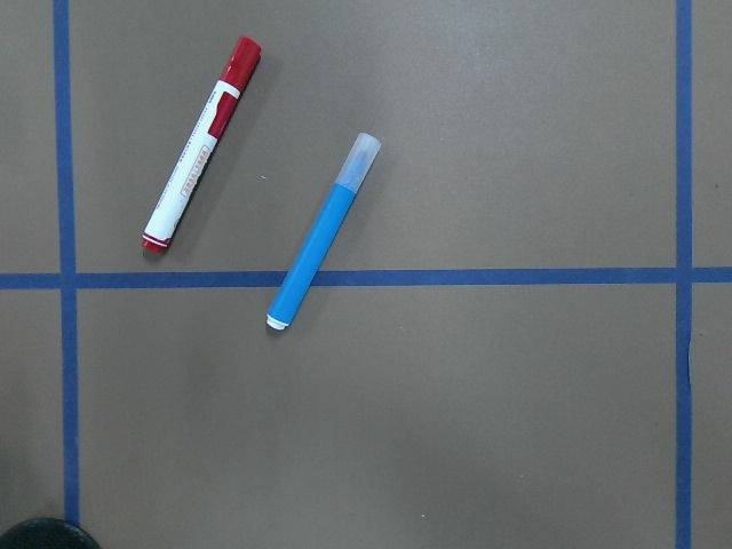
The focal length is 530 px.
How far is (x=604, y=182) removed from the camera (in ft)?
1.103

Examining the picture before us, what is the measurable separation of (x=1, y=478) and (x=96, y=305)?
5.06 inches

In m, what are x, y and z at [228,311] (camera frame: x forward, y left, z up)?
(0.338, 0.088, -0.025)

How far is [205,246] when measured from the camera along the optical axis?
33.8cm

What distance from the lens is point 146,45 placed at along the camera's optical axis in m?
0.336

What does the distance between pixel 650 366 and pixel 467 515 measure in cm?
15.1

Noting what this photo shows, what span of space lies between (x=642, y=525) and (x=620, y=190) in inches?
8.49

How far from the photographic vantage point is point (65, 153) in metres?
0.337

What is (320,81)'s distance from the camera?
1.103ft

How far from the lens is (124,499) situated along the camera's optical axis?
0.339 m

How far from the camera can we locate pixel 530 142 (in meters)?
0.336

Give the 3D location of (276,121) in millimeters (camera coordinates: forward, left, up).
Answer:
(337, 57, 96)

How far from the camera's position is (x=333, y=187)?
0.328 metres

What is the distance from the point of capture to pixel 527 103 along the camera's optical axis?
336 millimetres

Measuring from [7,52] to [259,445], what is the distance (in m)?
0.300

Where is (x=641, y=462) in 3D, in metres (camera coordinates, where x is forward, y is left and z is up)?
(0.337, -0.176, -0.122)

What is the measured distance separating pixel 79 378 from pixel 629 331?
0.354 m

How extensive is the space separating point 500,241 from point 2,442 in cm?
34.5
